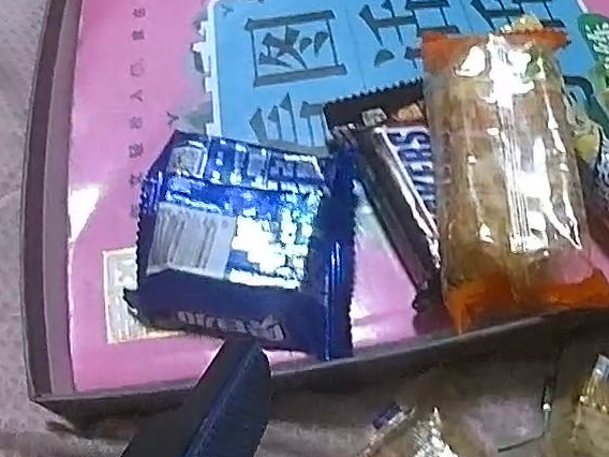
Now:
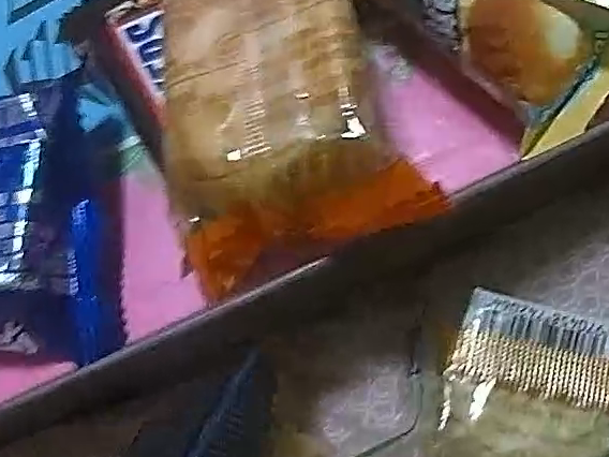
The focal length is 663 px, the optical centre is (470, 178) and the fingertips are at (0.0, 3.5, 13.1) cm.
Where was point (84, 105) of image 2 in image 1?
[341, 176]
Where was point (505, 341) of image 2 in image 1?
out of view
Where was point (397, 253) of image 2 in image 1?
[559, 326]
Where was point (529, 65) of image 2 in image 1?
out of view
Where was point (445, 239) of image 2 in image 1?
[582, 324]
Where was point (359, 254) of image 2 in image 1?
[552, 321]
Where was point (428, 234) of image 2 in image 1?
[584, 318]
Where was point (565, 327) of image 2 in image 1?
out of view
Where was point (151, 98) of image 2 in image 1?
[408, 188]
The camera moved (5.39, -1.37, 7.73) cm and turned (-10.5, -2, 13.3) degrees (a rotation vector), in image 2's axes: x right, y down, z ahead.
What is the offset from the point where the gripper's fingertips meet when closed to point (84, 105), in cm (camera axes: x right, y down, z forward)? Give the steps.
Same point in image 1: (341, 176)
Lens distortion: too large to triangulate
Depth ≈ 14.0 cm
Right of the camera ≈ -9.3 cm
Down from the camera ≈ -1.7 cm
From the fingertips = (right, down, depth) - fingertips = (-9.3, -1.7, 14.0) - (0.0, 3.5, 13.1) = (-9.3, -5.2, 0.9) cm
Between the fingers? no
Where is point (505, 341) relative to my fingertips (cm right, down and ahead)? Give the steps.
Same point in image 1: out of view, so can't triangulate
Depth ≈ 11.9 cm
Right of the camera = (x - centre x) · depth / focal length = (505 - 470) · 11.9 / 663 = 0.6 cm
Down from the camera = (y - centre y) · depth / focal length = (341 - 178) · 11.9 / 663 = 2.9 cm
From the fingertips = (right, down, depth) - fingertips = (0.6, 2.9, 11.9) - (0.0, 3.5, 13.1) = (0.6, -0.6, -1.2) cm
Between the fingers? yes
